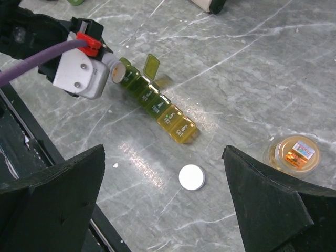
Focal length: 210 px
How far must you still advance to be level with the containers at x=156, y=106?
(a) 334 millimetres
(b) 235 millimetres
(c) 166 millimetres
c

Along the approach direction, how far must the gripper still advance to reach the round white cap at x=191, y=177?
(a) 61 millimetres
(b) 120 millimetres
a

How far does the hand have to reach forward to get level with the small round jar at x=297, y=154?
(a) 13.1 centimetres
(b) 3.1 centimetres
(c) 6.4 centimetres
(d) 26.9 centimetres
b

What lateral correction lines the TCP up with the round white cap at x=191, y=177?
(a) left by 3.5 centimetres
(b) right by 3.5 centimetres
b

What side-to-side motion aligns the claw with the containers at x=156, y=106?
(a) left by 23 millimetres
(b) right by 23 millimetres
a

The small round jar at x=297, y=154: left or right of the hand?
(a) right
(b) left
a

